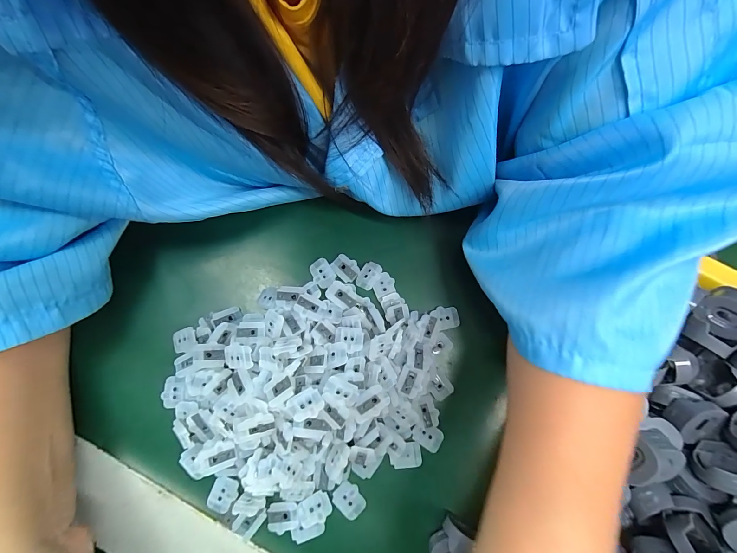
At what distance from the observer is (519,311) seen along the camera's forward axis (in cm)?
17.3

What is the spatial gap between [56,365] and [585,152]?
0.334m

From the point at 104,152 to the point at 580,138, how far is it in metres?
0.266

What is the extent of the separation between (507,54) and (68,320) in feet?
0.921

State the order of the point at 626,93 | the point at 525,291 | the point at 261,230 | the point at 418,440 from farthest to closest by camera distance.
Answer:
the point at 261,230 > the point at 418,440 > the point at 525,291 > the point at 626,93

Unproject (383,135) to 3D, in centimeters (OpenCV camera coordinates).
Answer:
(0.9, -8.5, 19.4)

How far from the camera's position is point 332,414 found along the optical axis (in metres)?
0.200

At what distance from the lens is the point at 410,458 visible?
0.224 meters

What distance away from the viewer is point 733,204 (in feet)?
0.488

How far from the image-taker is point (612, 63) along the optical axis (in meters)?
0.135

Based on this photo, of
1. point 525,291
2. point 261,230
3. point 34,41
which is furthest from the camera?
point 261,230

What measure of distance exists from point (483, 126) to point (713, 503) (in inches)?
9.58

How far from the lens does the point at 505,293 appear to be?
18.3 cm

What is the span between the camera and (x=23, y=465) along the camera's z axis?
6.91 inches

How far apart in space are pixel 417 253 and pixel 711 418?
0.203m

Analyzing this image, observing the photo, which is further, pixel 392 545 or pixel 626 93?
pixel 392 545

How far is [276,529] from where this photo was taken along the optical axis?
21.5 centimetres

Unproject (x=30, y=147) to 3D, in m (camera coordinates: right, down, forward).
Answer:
(-0.182, -0.069, 0.174)

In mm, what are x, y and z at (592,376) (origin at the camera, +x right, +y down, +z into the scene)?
(103, 46, 149)

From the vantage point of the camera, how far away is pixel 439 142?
7.46 inches

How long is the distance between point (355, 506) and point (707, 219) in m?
0.257

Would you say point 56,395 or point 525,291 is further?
point 56,395

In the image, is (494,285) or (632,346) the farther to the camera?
(494,285)
